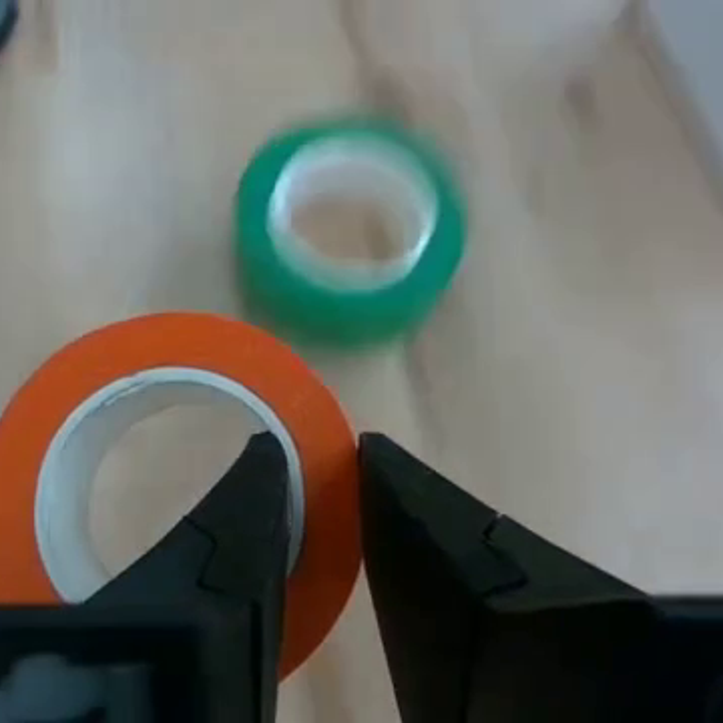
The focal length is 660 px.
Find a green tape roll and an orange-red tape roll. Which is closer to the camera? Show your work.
Green tape roll: at (336, 300), depth ≈ 16.3 cm
Orange-red tape roll: at (183, 340), depth ≈ 11.0 cm
Depths: 11.0 < 16.3
Closer: orange-red tape roll
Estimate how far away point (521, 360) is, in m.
0.18
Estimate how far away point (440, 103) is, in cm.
21.9
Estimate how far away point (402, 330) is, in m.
0.17
